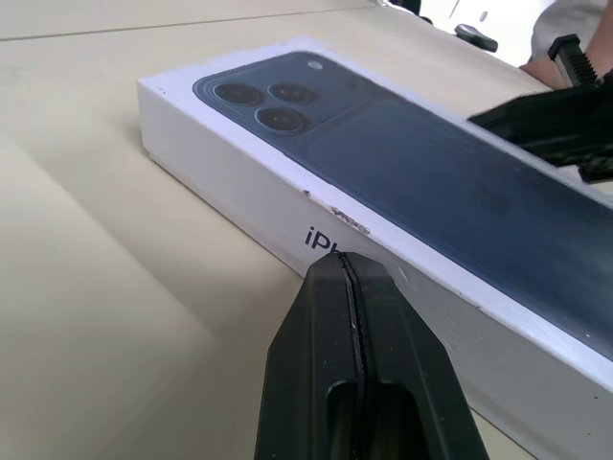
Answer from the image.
1. Say the depth of the surface at [389, 300].
[A] 143 millimeters [B] 72 millimeters [C] 285 millimeters [D] 568 millimeters
[B] 72 millimeters
2. Given 100 millimeters, is the surface at [352, 263] nearer the camera than that?
[A] No [B] Yes
[B] Yes
3. The surface at [235, 227] vs the surface at [374, 444]: is the first one farther from the camera?
[A] No [B] Yes
[B] Yes
4. Depth estimate for the surface at [540, 400], please.
[A] 89 millimeters [B] 170 millimeters
[A] 89 millimeters
5. Estimate, in the real 3D scene, the distance from the surface at [540, 400] to the surface at [582, 347].
17 millimeters
6. Estimate the true distance between the surface at [235, 227] and the surface at [385, 287].
[A] 179 millimeters [B] 283 millimeters [C] 113 millimeters [D] 71 millimeters
[D] 71 millimeters
